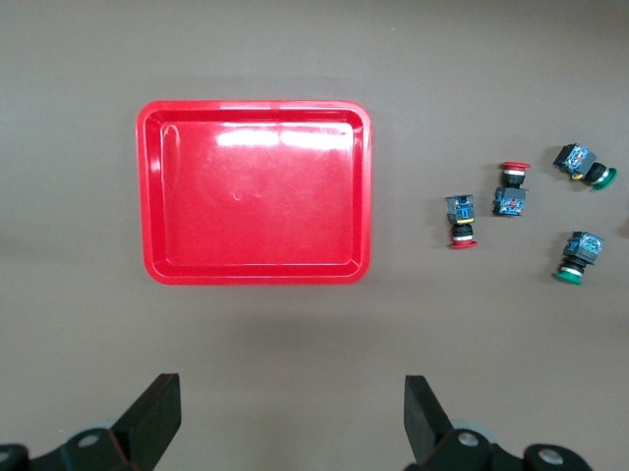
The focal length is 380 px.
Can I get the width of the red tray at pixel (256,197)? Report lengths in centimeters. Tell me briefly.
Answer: Something like 33.0 centimetres.
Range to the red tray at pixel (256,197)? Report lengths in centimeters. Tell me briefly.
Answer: Somewhere near 57.4 centimetres.
